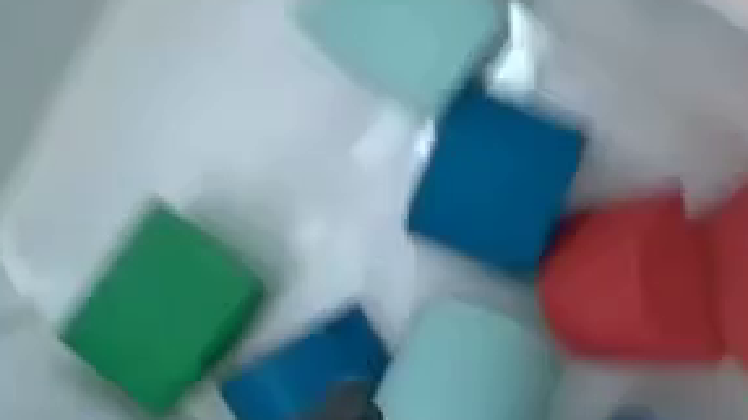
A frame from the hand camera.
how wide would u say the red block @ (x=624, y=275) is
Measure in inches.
Just about 1.4 inches.
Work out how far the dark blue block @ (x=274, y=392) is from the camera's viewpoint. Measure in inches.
I'd say 7.3 inches.
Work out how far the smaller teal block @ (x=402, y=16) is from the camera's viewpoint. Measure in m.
0.186 metres, roughly.
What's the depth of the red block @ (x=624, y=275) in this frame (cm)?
About 16.9 centimetres from the camera.
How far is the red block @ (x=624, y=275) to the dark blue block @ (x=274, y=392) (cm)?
Looks like 8.0 centimetres.
